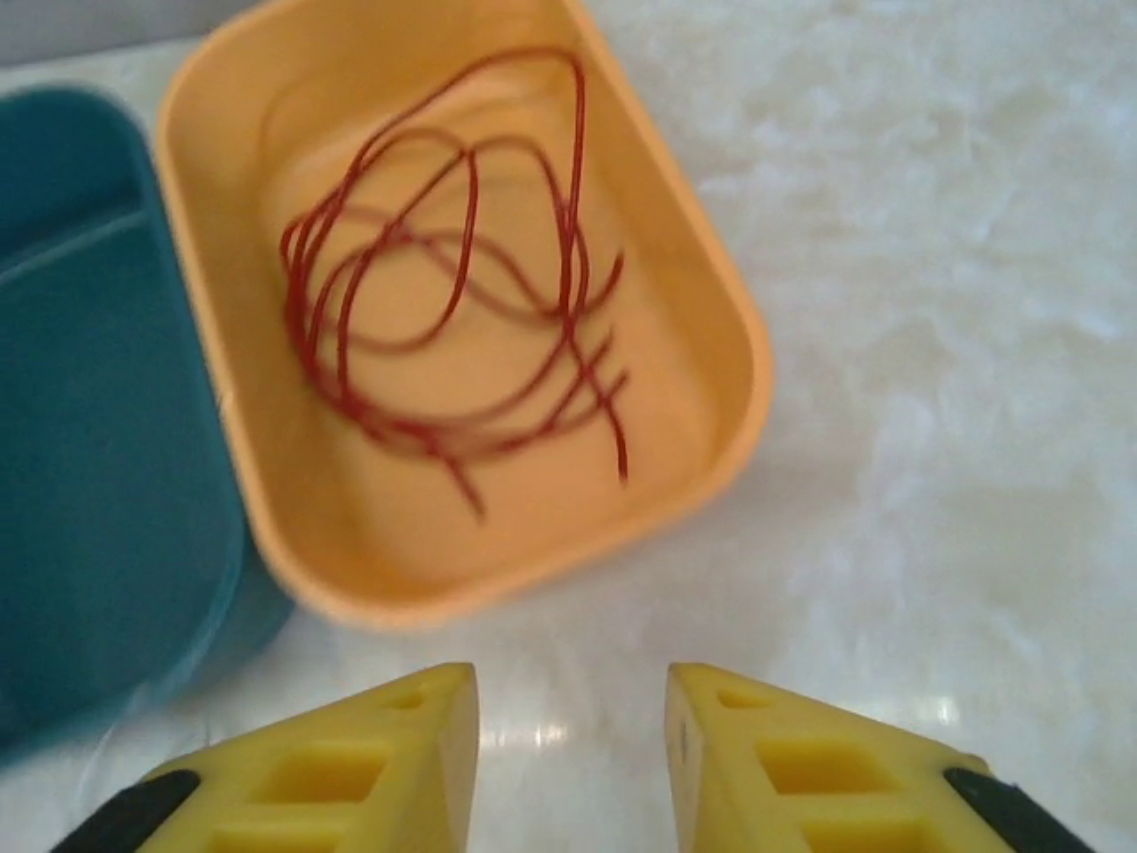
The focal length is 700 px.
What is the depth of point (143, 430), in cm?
29.3
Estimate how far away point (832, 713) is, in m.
0.07
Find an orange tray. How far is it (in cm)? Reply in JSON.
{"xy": [368, 532], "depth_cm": 26.3}
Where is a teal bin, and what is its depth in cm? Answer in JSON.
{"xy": [139, 596], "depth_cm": 27.3}
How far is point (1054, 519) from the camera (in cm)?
24.3
